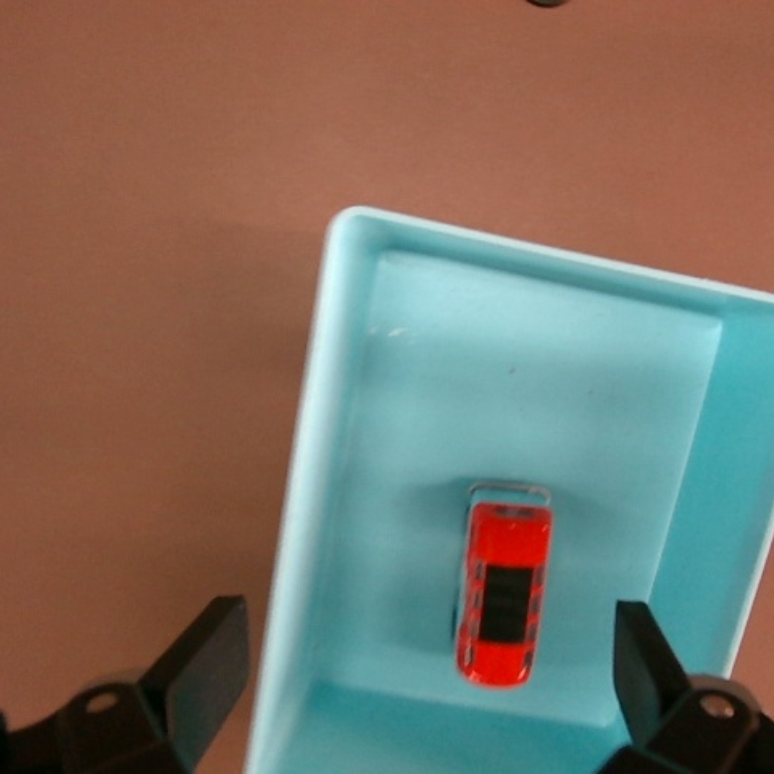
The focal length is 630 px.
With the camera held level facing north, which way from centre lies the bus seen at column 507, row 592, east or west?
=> East
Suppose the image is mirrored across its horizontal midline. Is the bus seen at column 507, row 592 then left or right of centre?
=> Right
